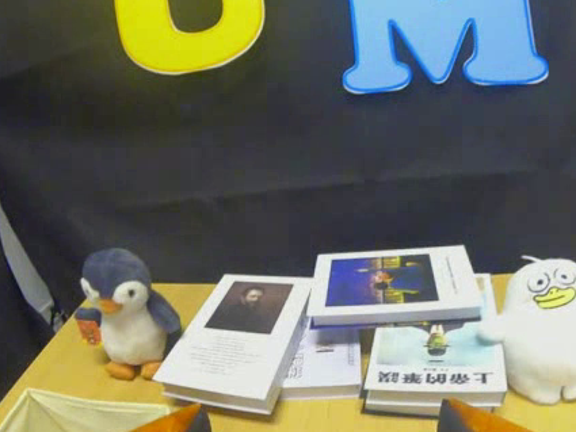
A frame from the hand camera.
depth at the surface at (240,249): 95 centimeters
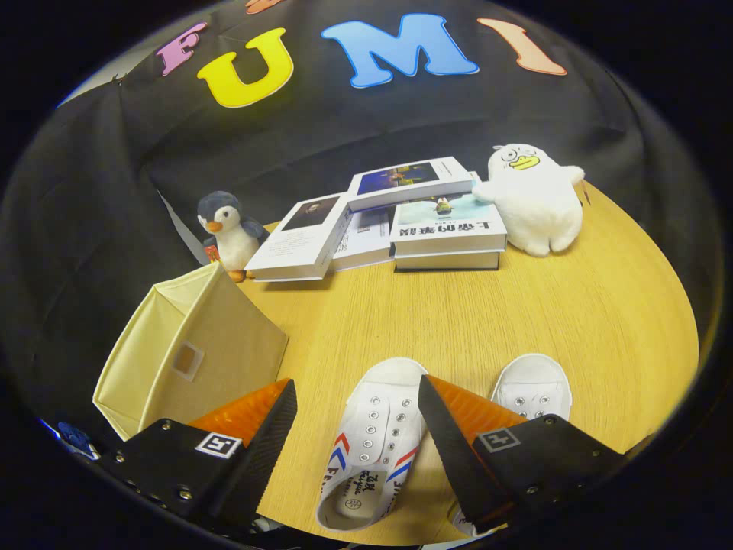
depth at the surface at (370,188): 47 centimeters
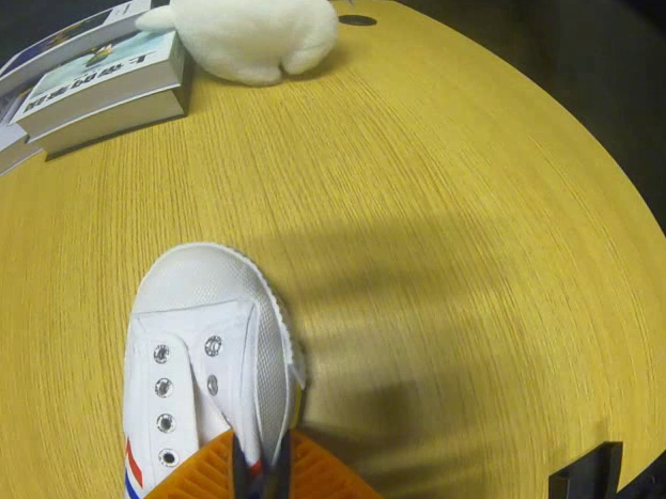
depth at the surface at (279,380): 13 centimeters
